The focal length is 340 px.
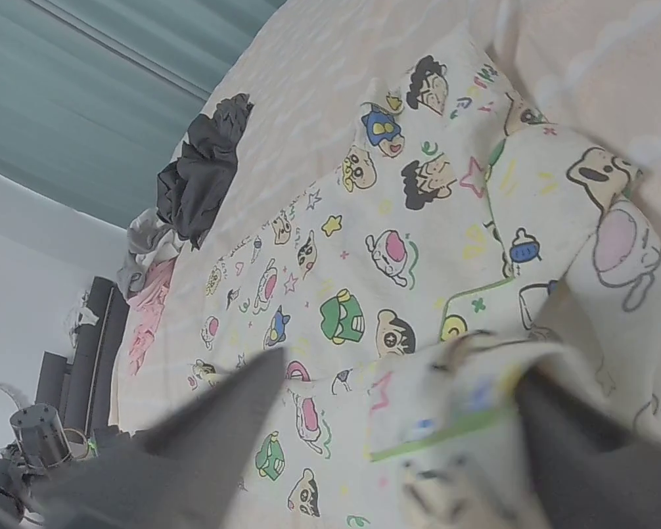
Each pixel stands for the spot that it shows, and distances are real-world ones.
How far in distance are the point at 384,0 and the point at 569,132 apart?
38.4 centimetres

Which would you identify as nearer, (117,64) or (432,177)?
(432,177)

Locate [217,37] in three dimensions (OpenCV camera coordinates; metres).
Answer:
(-0.577, -1.042, 1.358)

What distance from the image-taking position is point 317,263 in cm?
33.3

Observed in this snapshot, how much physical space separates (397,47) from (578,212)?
0.986 feet

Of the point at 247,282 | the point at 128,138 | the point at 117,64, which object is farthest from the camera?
the point at 128,138

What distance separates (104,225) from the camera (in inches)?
98.21

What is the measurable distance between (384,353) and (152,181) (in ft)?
7.765

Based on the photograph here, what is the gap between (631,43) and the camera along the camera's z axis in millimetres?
126

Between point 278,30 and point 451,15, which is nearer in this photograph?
point 451,15

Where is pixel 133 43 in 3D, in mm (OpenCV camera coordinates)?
(-1019, -1011, 1328)

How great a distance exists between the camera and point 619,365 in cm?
11.5

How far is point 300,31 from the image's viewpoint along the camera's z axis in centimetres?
68.7

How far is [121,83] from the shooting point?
4.929 ft

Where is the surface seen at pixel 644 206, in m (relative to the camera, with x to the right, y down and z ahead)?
(0.160, -0.020, 0.129)

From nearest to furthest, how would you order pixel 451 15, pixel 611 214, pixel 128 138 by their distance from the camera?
pixel 611 214
pixel 451 15
pixel 128 138

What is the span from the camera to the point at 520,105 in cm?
17.6

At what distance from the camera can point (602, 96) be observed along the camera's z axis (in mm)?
147

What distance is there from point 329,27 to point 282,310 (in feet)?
1.732

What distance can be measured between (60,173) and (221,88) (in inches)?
66.56

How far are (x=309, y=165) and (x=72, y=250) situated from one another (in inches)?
107.04

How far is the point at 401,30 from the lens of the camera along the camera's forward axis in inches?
13.04

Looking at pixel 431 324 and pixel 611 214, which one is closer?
pixel 611 214
